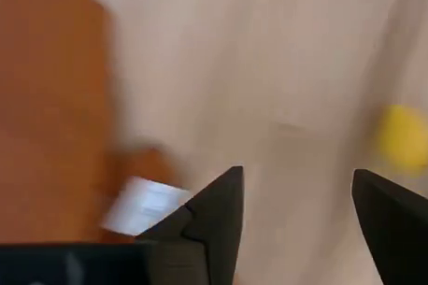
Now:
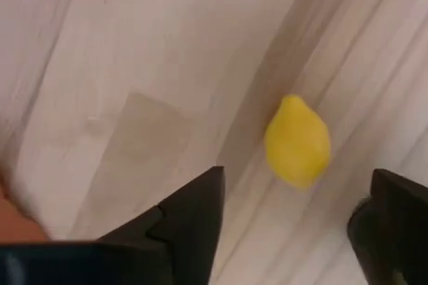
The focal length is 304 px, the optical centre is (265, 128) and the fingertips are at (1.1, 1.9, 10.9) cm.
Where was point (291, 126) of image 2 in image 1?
[403, 123]
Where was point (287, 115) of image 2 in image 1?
[396, 117]
